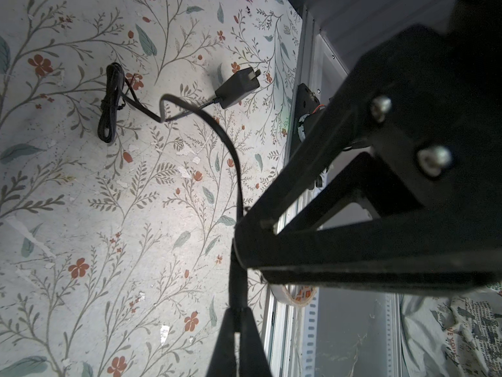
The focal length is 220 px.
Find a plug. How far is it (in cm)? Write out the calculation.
Position in the image: (240, 85)
Edges: (219, 99), (260, 70)
Span in pixels = sqrt((260 - 219)^2 + (99 - 70)^2) = 50 px
Physical span ≈ 6.2 cm
Depth = focal length * physical span / span in pixels = 220 * 6.2 / 50 = 27.3 cm
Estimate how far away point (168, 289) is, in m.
0.228
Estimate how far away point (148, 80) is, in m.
0.243
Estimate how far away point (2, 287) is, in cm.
15.4
